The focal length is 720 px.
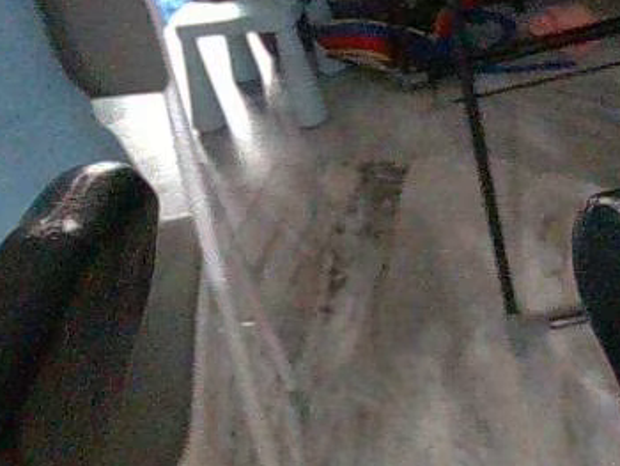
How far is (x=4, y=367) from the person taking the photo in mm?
62

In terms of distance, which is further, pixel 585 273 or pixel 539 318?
pixel 539 318

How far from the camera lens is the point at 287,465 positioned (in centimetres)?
94.9

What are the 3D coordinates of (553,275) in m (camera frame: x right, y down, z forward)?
(0.365, 0.063, 1.078)

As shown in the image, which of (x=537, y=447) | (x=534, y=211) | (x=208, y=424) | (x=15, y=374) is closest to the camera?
(x=15, y=374)

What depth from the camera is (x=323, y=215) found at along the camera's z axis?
4.254 feet

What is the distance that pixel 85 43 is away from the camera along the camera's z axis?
2.073ft

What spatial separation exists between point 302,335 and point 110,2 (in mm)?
621

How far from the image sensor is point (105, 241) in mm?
80

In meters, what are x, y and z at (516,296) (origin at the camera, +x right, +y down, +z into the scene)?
(0.276, 0.084, 0.966)

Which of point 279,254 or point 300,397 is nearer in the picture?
point 300,397

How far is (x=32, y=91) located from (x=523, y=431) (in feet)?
2.283

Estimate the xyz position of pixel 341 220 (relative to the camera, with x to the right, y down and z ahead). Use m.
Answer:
(0.054, -0.024, 1.277)

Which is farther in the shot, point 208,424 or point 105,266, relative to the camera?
point 208,424

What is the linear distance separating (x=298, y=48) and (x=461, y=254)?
0.559 metres

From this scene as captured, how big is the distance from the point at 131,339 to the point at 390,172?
4.153 feet

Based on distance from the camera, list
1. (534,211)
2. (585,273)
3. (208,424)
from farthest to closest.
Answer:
(534,211) → (208,424) → (585,273)

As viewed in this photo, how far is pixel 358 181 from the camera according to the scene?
134.6 centimetres

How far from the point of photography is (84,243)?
7.7 centimetres

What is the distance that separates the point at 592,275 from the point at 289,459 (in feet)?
2.967

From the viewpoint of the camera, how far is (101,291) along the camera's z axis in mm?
78

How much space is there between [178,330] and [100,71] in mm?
241

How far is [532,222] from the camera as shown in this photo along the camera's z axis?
3.834 feet
